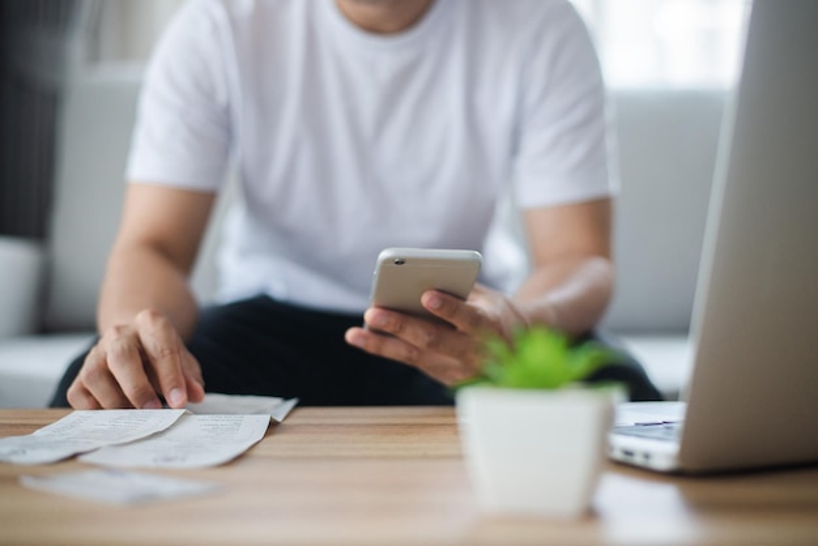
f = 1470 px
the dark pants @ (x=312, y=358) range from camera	129.3 centimetres.
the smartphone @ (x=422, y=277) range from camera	95.3 centimetres.
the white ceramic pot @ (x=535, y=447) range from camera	63.5 centimetres.
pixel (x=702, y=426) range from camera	71.2 centimetres.
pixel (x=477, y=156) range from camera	138.9 centimetres.
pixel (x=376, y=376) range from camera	125.5 centimetres.
